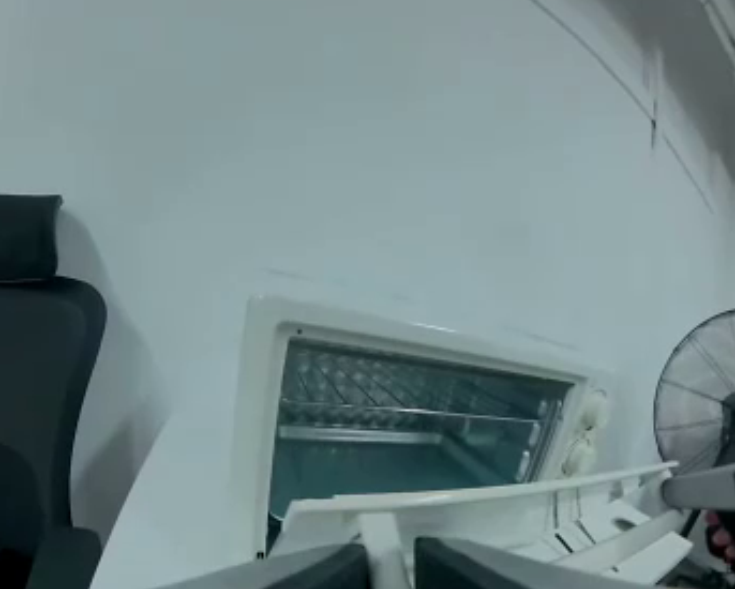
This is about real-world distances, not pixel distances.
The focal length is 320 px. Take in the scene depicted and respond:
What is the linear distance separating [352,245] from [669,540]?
2.885ft

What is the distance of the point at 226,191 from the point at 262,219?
8.9cm

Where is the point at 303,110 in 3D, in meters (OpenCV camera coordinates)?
(-0.133, -0.387, 0.668)

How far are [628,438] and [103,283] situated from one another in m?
2.03

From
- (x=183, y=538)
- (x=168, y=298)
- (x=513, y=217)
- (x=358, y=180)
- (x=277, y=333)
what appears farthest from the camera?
(x=513, y=217)

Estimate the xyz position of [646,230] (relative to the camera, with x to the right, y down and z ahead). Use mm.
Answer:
(1121, -335, 1111)

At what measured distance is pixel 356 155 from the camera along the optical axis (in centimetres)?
70.8

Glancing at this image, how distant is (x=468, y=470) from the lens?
40.2cm

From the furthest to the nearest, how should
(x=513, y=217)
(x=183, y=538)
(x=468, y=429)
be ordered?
1. (x=513, y=217)
2. (x=468, y=429)
3. (x=183, y=538)

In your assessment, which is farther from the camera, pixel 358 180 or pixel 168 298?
pixel 358 180

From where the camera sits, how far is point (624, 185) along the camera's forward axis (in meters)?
1.05

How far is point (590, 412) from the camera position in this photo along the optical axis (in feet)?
1.02

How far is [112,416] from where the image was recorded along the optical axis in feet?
1.78

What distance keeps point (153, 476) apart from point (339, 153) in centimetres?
67.6

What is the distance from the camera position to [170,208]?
0.59 meters

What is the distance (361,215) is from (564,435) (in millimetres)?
573

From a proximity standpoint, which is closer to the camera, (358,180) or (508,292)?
(358,180)

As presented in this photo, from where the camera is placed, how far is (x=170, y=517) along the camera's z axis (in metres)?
0.29

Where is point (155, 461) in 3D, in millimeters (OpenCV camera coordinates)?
(-323, 227, 393)

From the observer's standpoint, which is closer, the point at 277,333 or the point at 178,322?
the point at 277,333

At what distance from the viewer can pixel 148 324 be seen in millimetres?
575

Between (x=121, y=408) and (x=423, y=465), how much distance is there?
0.60 meters

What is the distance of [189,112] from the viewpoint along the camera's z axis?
1.947ft
